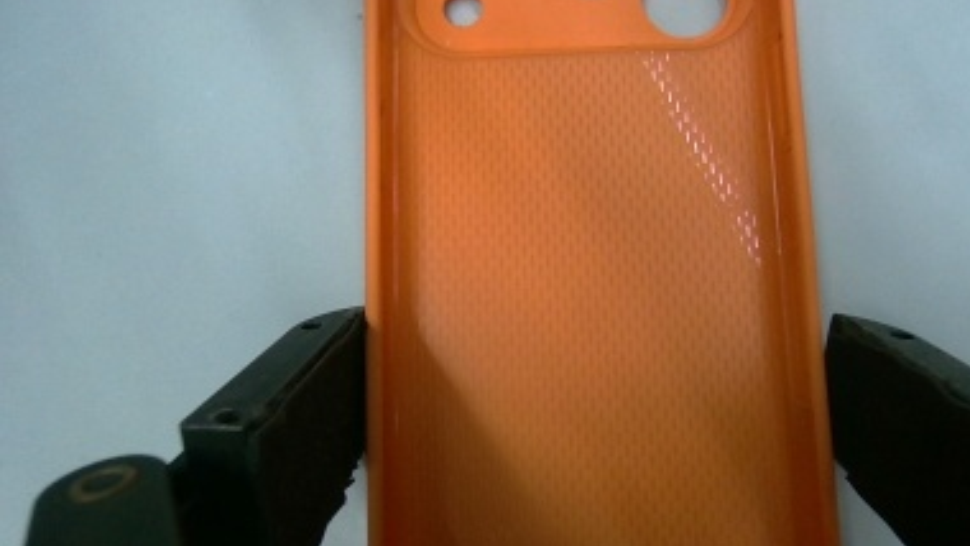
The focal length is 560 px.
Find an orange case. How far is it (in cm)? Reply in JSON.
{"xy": [598, 442], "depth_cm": 8.6}
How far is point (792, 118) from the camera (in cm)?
9.0
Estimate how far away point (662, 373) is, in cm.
8.8
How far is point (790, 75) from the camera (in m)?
0.091
